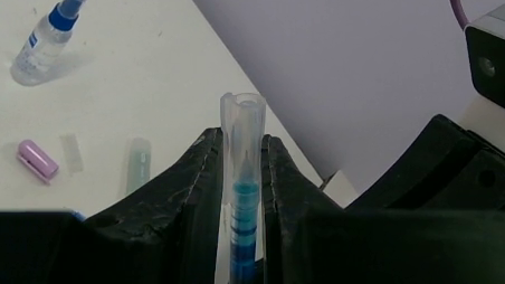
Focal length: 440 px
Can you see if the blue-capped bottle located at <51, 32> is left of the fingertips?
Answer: Yes.
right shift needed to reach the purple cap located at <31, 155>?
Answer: No.
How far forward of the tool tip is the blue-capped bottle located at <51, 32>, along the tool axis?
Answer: 22.0cm.
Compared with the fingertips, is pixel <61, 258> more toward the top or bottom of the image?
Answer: Bottom.
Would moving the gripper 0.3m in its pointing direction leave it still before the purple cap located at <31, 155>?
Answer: No.
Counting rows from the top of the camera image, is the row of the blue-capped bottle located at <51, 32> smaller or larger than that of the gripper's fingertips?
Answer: Smaller.
